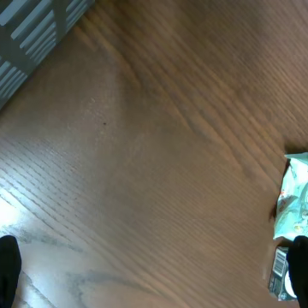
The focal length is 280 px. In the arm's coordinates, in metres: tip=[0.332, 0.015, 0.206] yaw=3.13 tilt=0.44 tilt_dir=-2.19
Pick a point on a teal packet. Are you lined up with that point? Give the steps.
Teal packet: at (301, 192)
Spot straight below the gripper: (100, 166)
Error right in the image ≈ 0.236 m
Error up in the image ≈ -0.035 m
Image right, in the arm's axes = (cos(yaw), sin(yaw)) = (cos(3.13), sin(3.13)) = (-1.000, 0.012)
Image up, in the arm's axes = (-sin(yaw), cos(yaw)) = (-0.012, -1.000)
Move = error right × image right + error up × image up = 0.236 × (-1.000, 0.012) + (-0.035) × (-0.012, -1.000) = (-0.236, 0.038) m
Target = tip + move = (0.332, 0.015) + (-0.236, 0.038) = (0.096, 0.053) m
Length of the move = √((-0.236)² + 0.038²) = 0.239 m
Lined up (within 0.02 m)? 0.239 ≥ 0.02, so no
